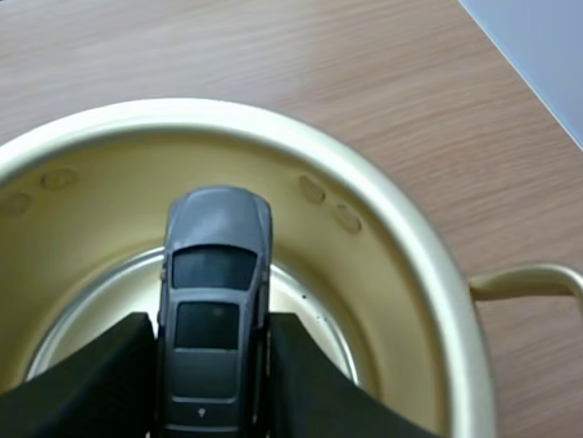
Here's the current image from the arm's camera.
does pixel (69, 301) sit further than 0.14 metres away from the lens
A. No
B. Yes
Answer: B. Yes
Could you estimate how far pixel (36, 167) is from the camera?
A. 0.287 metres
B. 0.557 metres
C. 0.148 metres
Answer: C. 0.148 metres
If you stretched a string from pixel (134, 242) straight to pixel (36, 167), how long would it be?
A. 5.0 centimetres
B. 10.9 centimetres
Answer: A. 5.0 centimetres
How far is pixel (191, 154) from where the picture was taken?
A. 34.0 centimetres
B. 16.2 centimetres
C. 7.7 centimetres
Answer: B. 16.2 centimetres
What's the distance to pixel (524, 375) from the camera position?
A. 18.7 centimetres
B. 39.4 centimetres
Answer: A. 18.7 centimetres
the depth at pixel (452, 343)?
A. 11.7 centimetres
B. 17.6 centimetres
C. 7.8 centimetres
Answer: A. 11.7 centimetres
